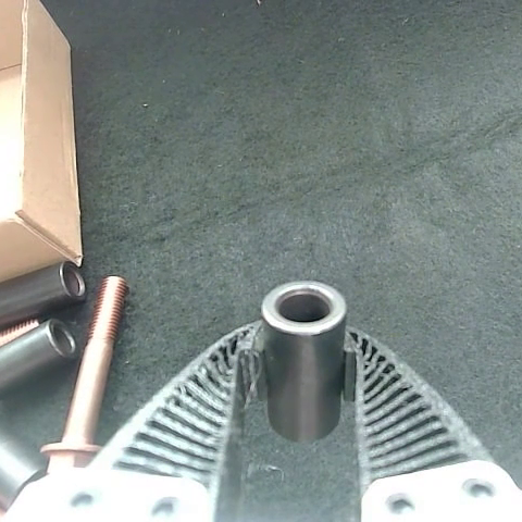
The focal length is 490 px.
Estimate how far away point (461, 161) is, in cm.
21.4
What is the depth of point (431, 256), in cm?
19.7
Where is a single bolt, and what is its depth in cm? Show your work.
Location: (92, 359)
Edge pixels: (63, 468), (128, 287)
Apparent size = √((128 − 63)² + (468 − 287)²) = 192 px
Physical size ≈ 7.1 cm
Depth = focal length × physical size ÷ apparent size = 490 × 7.1 ÷ 192 = 18.1 cm
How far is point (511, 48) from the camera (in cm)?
23.9
